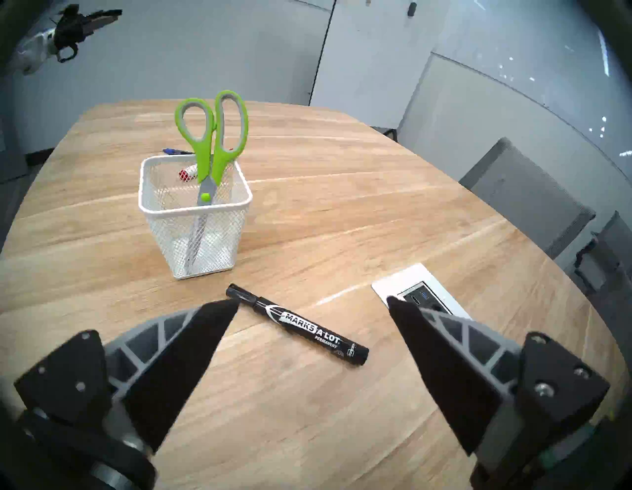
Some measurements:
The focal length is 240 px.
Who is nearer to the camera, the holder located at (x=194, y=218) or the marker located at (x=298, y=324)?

The holder

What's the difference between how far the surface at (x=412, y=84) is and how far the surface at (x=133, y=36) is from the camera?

1042 mm

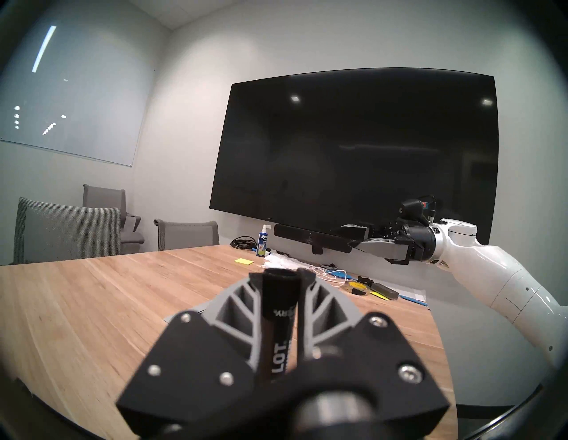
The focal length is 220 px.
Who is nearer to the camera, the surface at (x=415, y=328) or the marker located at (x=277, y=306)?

The marker located at (x=277, y=306)

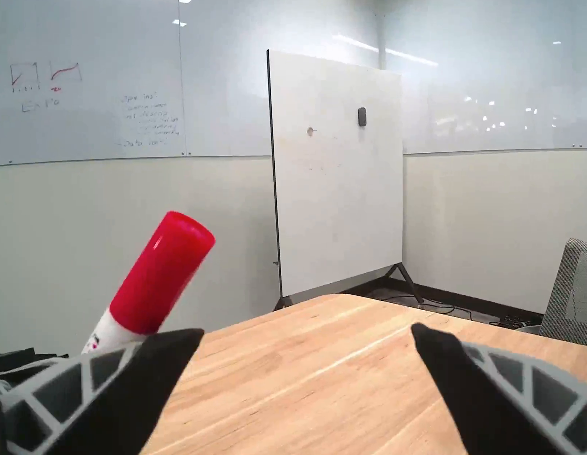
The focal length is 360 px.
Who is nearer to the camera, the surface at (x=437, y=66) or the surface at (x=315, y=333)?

The surface at (x=315, y=333)

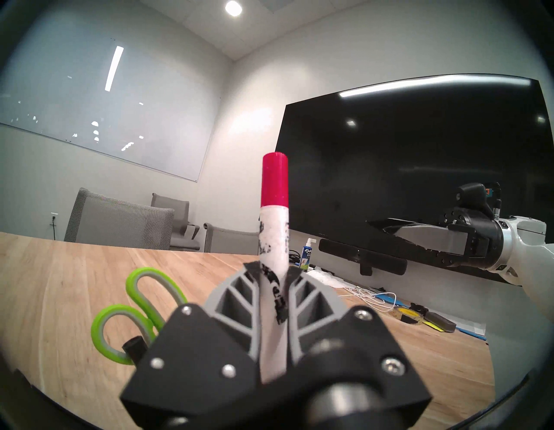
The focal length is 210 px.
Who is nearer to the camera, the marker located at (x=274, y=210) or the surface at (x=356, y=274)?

The marker located at (x=274, y=210)

